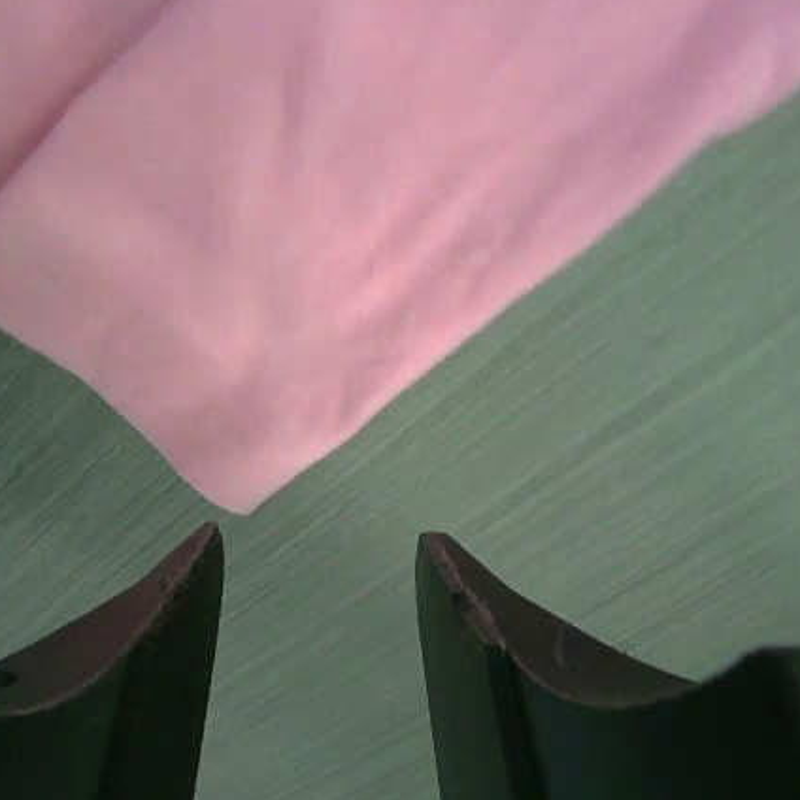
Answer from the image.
[request] Would you need to slide right to line up with the cloth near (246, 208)?
[A] Yes [B] No
[reply] B
[request] From the tips of the fingers, how far forward along the approach axis is the cloth?
[A] 5.6 centimetres [B] 24.4 centimetres [C] 14.9 centimetres [D] 9.1 centimetres
[reply] D
